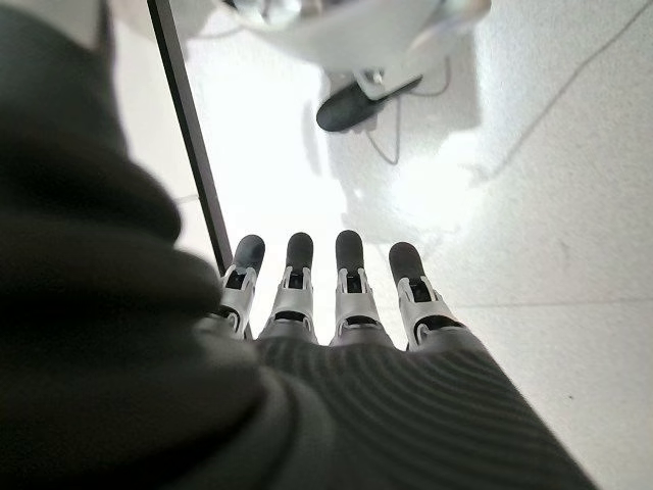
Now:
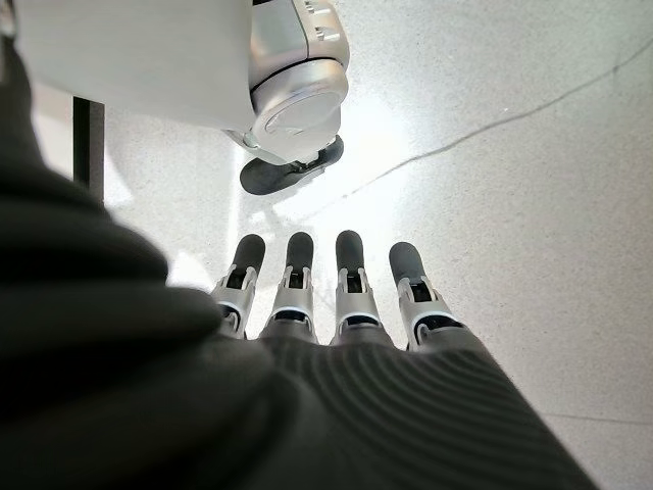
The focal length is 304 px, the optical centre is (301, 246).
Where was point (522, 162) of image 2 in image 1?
out of view
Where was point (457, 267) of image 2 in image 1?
[585, 149]
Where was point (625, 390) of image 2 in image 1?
out of view
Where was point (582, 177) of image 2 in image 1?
out of view
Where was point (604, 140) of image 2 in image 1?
out of view
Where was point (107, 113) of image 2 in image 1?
[197, 106]
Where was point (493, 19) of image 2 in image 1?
out of view
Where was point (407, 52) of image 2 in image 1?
out of view
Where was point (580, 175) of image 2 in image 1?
out of view
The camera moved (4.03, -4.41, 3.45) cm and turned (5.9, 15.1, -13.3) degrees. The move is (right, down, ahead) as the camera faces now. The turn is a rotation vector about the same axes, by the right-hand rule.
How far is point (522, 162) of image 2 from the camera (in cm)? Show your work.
Same point in image 1: out of view, so can't triangulate
Estimated depth ≈ 51.0 cm
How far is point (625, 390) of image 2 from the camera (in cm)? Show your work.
Same point in image 1: out of view, so can't triangulate
Estimated depth ≈ 52.3 cm
